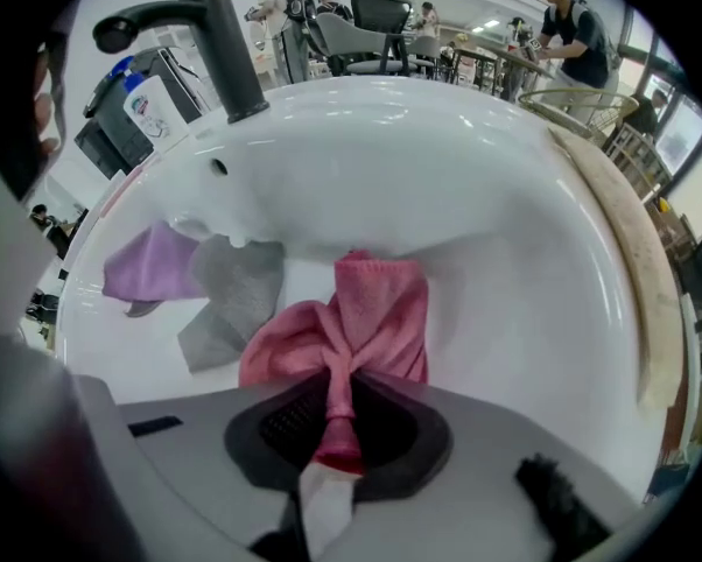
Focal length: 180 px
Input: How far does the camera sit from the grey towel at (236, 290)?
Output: 13.5 cm.
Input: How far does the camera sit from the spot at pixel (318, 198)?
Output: 12.7 cm.
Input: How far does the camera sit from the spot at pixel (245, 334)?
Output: 13.2 cm.
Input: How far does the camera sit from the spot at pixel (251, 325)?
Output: 13.6 cm.
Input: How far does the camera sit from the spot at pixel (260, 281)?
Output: 14.9 cm.
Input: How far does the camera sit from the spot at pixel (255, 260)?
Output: 16.9 cm.
